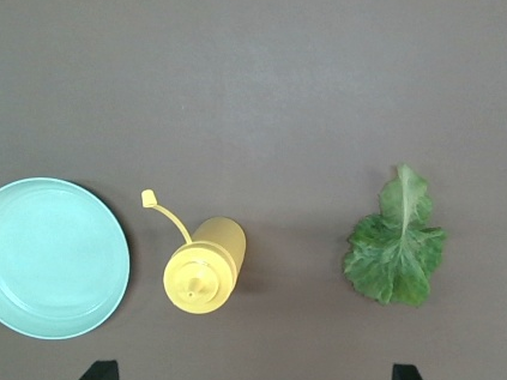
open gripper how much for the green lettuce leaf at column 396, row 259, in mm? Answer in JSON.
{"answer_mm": 108}
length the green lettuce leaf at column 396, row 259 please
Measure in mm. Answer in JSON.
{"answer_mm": 155}
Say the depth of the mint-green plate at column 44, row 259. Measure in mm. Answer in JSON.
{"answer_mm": 566}
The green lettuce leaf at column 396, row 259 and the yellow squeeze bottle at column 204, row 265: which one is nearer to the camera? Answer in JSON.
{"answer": "yellow squeeze bottle"}
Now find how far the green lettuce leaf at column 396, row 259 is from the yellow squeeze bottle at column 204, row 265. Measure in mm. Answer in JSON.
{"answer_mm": 256}
